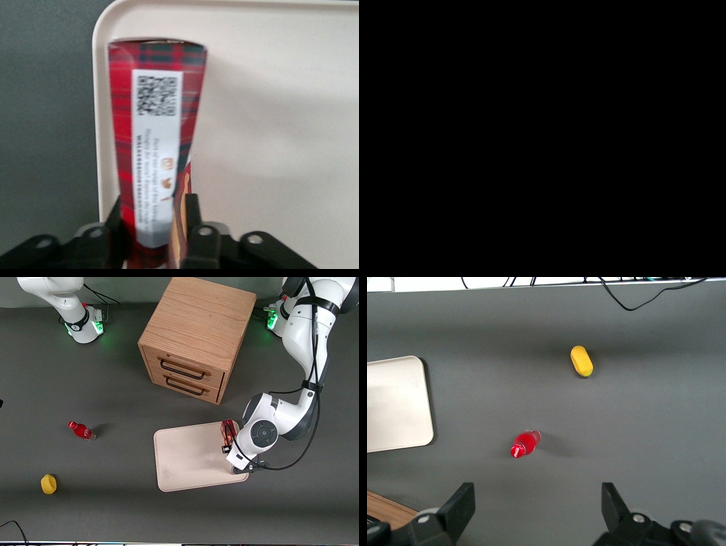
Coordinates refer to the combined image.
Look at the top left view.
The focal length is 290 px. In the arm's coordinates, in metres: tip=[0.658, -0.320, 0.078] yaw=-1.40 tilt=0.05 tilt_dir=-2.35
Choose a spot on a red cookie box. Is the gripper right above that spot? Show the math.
Red cookie box: pixel (153, 154)
Going straight down, the gripper lands at: (155, 205)
Offset right in the image ≈ 0.002 m
Offset up in the image ≈ 0.044 m
Image right, in the arm's axes = (cos(yaw), sin(yaw)) = (cos(-1.40), sin(-1.40)) = (0.170, -0.985)
Image up, in the arm's axes = (-sin(yaw), cos(yaw)) = (0.985, 0.170)
Move = offset right * image right + offset up * image up = 0.002 * (0.170, -0.985) + 0.044 * (0.985, 0.170) = (0.044, 0.006) m
Goal = tip + move = (0.658, -0.320) + (0.044, 0.006) = (0.702, -0.314) m
Length of the move = sqrt(0.044^2 + 0.006^2) = 0.044 m
Lined up (within 0.02 m)? 0.044 >= 0.02, so no
